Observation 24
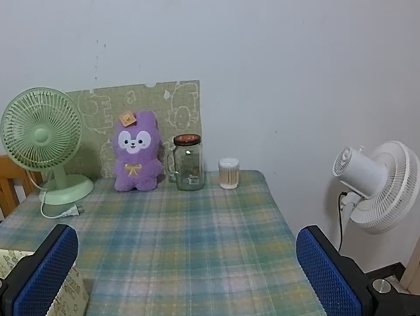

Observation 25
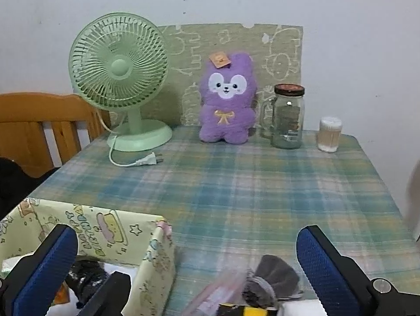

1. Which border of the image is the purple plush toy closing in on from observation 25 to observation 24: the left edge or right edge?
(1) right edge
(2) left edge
(2)
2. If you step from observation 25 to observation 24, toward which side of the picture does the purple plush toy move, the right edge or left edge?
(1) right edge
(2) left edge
(2)
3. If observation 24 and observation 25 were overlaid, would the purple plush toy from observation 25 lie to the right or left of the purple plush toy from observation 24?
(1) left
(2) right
(2)
